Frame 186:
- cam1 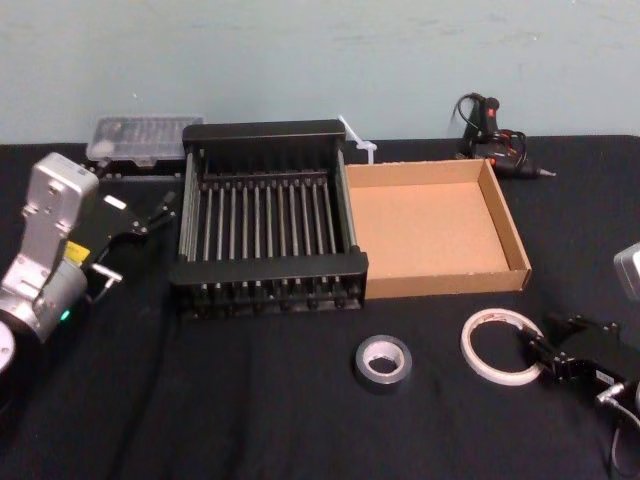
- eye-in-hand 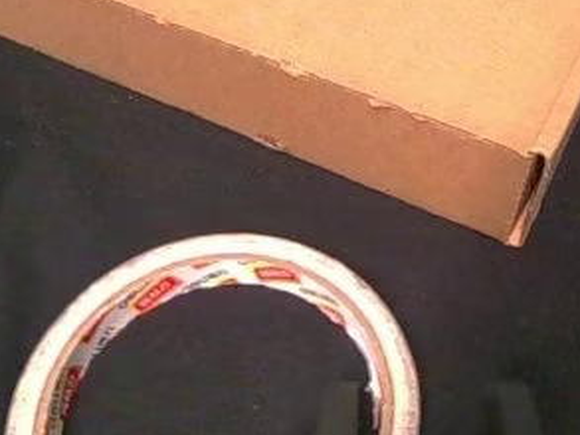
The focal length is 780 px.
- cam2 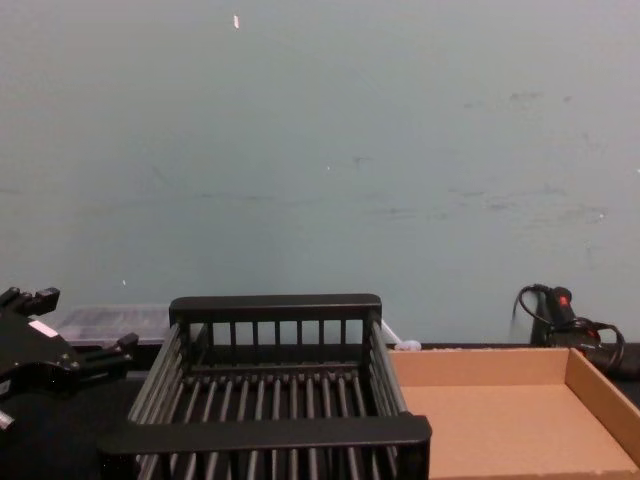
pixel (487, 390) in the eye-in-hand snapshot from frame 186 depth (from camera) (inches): 7.4
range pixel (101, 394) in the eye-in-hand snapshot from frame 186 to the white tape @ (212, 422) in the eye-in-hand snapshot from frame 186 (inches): 1.1
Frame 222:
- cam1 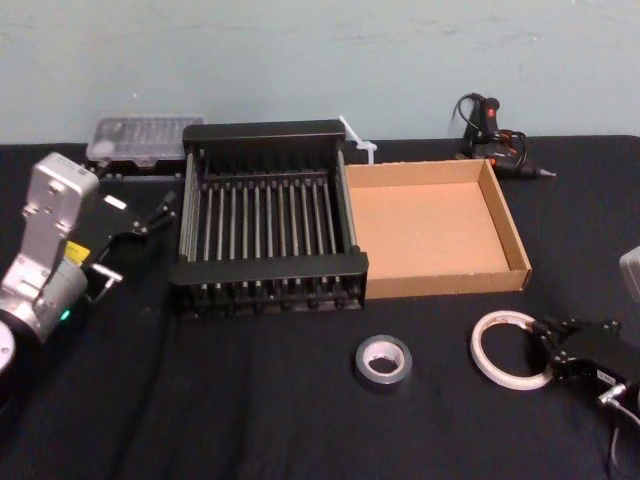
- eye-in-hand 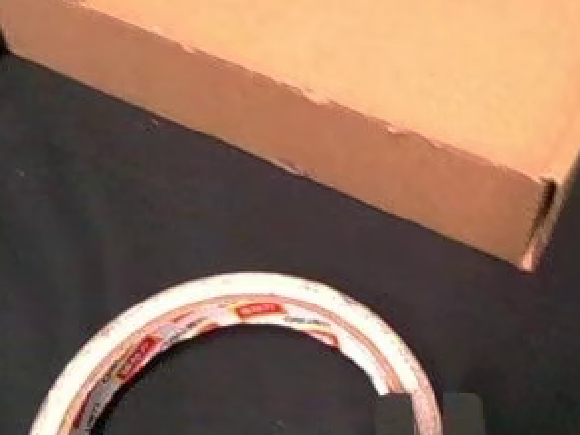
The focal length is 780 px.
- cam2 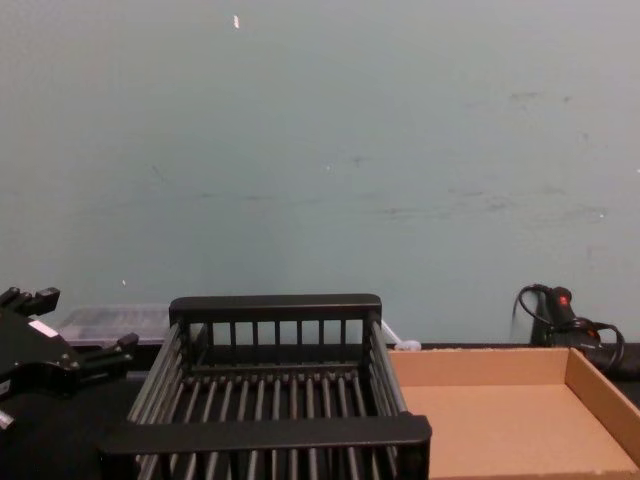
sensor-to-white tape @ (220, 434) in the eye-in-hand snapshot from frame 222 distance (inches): 7.8
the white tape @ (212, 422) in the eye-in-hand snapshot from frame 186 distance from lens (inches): 7.5
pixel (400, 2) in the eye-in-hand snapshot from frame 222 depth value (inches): 11.6
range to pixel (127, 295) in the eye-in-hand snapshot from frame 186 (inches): 8.1
